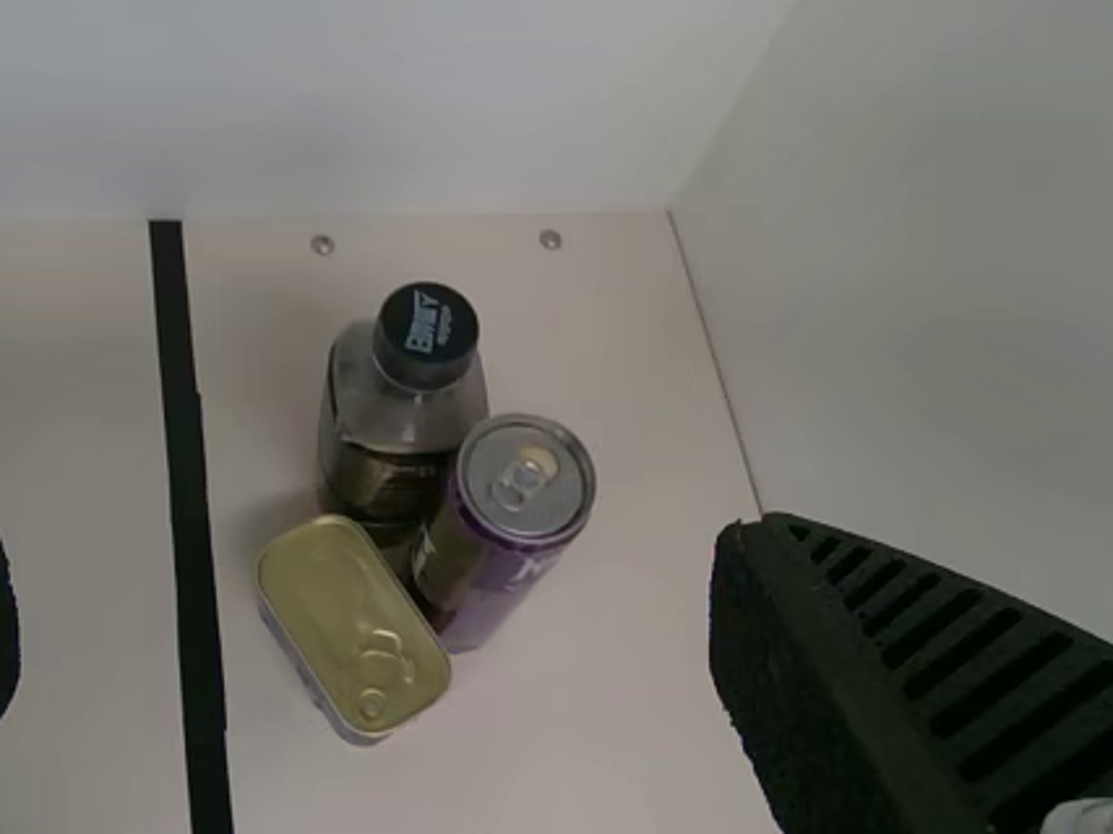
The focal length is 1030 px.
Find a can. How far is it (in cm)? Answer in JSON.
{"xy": [525, 480], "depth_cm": 38.8}
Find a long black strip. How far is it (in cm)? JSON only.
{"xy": [183, 410], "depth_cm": 54.0}
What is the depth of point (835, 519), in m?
0.519
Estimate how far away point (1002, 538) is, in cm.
41.5
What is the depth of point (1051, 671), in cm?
8.0
